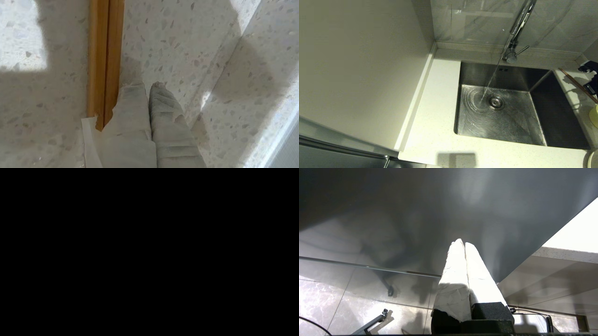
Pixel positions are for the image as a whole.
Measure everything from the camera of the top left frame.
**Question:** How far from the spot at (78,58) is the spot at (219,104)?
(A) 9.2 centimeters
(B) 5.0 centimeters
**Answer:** (A) 9.2 centimeters

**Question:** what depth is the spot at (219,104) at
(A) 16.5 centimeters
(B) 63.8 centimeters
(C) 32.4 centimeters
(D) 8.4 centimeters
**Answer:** (A) 16.5 centimeters

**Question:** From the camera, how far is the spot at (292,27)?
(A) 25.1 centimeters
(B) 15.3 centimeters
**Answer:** (B) 15.3 centimeters

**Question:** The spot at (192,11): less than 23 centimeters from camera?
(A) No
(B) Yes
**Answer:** (B) Yes

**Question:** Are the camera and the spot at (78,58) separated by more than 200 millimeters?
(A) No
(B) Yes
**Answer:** (A) No

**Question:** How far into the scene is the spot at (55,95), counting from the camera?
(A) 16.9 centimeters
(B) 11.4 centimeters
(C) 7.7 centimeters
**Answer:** (B) 11.4 centimeters

